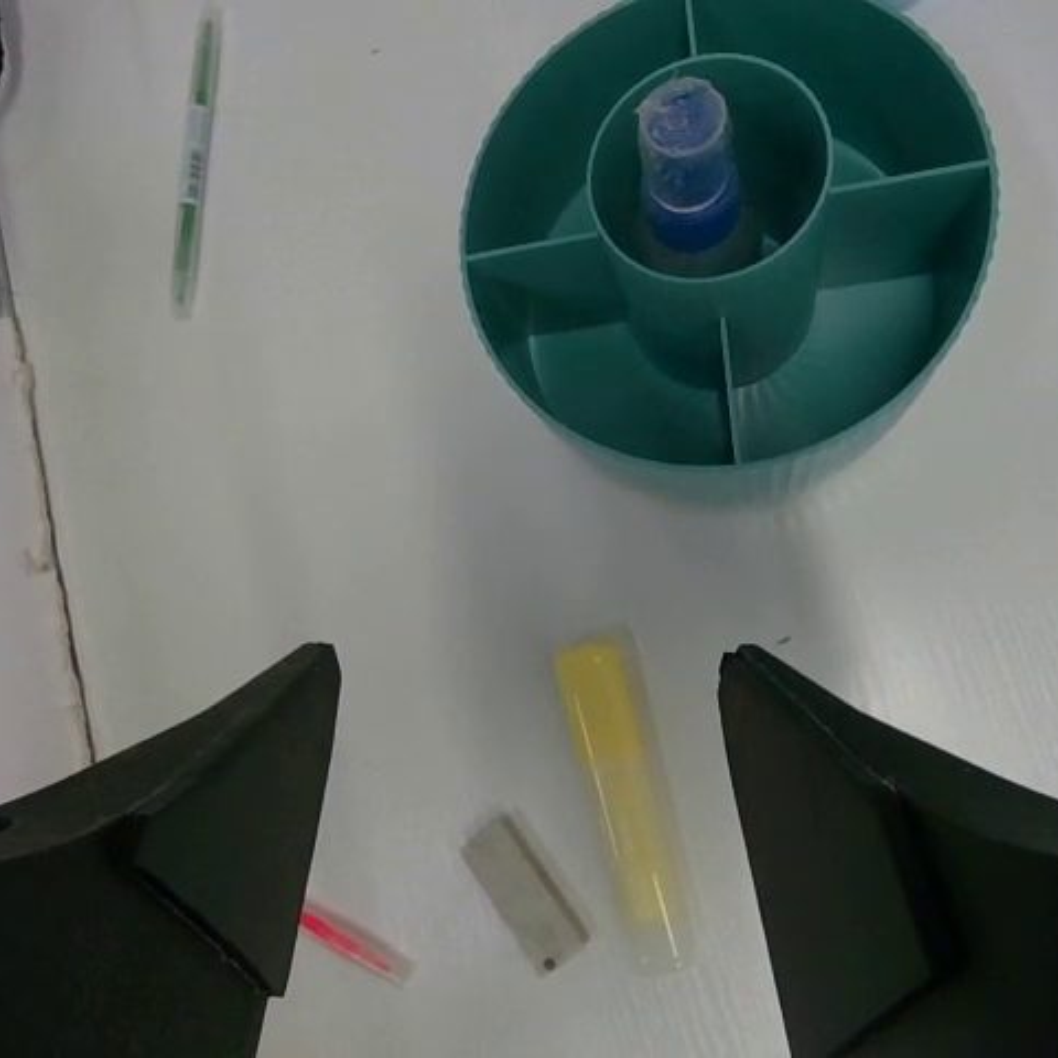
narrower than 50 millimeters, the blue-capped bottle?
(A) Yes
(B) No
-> A
